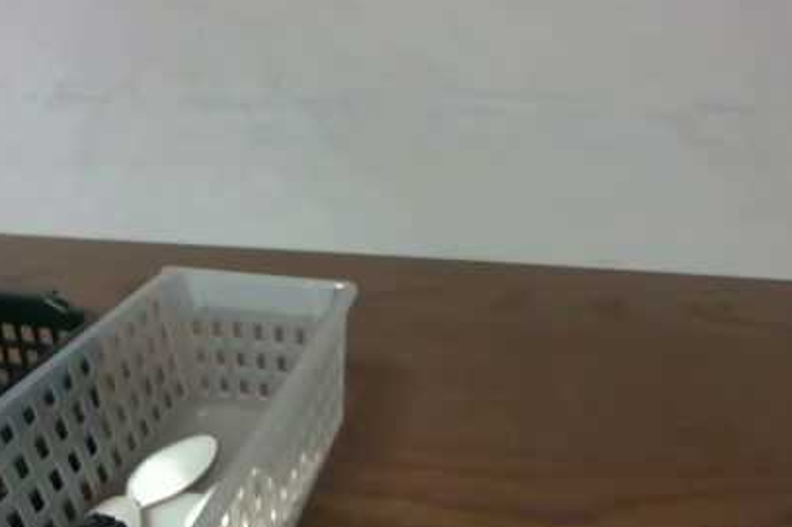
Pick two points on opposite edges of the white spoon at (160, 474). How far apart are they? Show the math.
True size ≈ 5.3 cm
Opposite edges: (126, 492), (217, 447)
Apparent size = √((217 − 126)² + (492 − 447)²) = 102 px
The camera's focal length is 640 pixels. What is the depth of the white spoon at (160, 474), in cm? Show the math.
Depth = focal length × true size / apparent size = 640 × 5.3 / 102 = 33.3 cm
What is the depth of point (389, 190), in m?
0.59
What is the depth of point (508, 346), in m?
0.48
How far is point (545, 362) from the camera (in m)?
0.46
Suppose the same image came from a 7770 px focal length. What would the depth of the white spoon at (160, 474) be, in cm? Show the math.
Depth = focal length × true size / apparent size = 7770 × 5.3 / 102 = 403.7 cm
